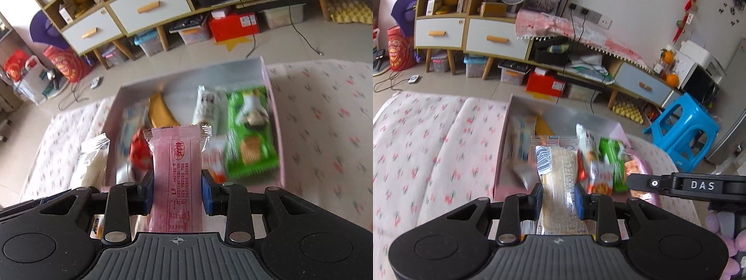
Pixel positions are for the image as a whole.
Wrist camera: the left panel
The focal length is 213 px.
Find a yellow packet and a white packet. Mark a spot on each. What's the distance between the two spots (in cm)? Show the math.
Yellow packet: at (160, 110), depth ≈ 33.8 cm
White packet: at (93, 158), depth ≈ 28.6 cm
Difference across the image ≈ 11.8 cm
Depth difference = 33.8 - 28.6 = 5.2 cm
Distance = sqrt(difference across the image^2 + depth difference^2) = sqrt(11.8^2 + 5.2^2) = 12.9 cm
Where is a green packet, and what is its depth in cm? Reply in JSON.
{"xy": [250, 135], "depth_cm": 21.8}
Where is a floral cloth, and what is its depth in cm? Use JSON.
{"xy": [348, 143], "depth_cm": 19.8}
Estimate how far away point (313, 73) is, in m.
0.277
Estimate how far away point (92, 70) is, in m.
1.401
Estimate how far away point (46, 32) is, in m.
1.088
